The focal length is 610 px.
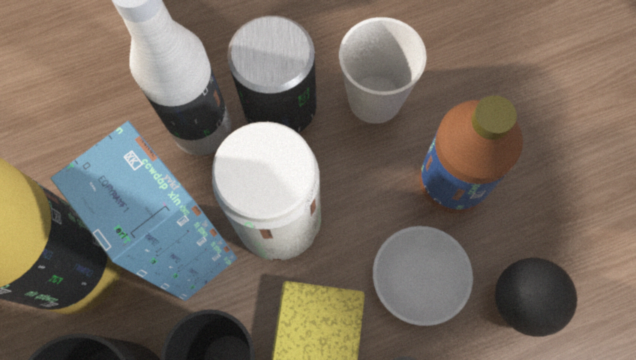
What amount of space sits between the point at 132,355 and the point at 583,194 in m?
0.432

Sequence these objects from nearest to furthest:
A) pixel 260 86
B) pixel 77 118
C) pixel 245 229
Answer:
pixel 245 229 < pixel 260 86 < pixel 77 118

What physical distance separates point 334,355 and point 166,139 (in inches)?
10.56

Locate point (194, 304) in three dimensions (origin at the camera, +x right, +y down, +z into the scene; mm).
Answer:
(-113, 114, 560)

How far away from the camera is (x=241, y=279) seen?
1.859 ft

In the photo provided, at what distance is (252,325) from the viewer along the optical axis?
0.554 metres

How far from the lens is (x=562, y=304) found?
493 mm

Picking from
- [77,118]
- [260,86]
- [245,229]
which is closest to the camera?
[245,229]

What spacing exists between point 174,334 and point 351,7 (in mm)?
386

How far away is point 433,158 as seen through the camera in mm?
516

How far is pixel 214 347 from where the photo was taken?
544 mm

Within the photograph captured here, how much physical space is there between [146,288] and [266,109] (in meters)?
0.200

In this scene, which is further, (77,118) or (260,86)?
(77,118)

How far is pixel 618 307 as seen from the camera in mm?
554

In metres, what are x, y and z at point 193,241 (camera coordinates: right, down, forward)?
(-0.091, 0.044, 0.445)

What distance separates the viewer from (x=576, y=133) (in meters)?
0.606

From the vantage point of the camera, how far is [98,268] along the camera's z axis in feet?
1.696

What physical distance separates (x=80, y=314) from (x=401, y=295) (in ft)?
0.963

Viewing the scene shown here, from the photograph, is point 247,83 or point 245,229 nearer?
point 245,229

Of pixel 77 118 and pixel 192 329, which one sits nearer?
pixel 192 329

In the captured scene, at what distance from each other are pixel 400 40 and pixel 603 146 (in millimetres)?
229

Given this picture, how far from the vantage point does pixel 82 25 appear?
2.142ft

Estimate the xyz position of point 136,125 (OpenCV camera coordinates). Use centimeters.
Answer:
(-18.2, -5.5, 61.6)
